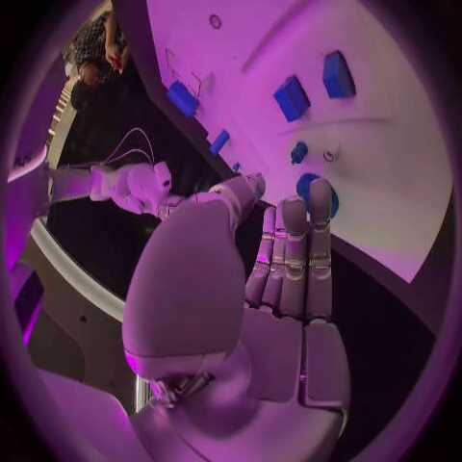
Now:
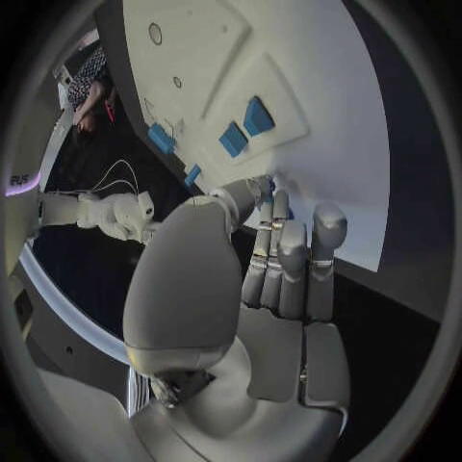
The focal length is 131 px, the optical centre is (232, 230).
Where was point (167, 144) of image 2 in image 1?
[190, 106]
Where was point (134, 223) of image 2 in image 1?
[149, 196]
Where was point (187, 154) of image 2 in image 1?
[213, 118]
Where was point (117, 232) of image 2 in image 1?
[132, 205]
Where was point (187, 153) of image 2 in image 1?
[213, 117]
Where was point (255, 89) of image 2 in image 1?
[338, 42]
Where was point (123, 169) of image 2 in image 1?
[138, 138]
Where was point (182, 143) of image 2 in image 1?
[208, 105]
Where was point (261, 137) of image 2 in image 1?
[331, 104]
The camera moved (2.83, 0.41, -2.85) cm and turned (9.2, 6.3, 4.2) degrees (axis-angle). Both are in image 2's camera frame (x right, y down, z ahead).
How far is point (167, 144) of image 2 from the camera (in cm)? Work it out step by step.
In image 1: (190, 106)
Lens distortion: too large to triangulate
Depth ≈ 23.3 cm
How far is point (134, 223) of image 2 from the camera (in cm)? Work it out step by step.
In image 1: (149, 196)
Lens distortion: too large to triangulate
Depth ≈ 29.3 cm
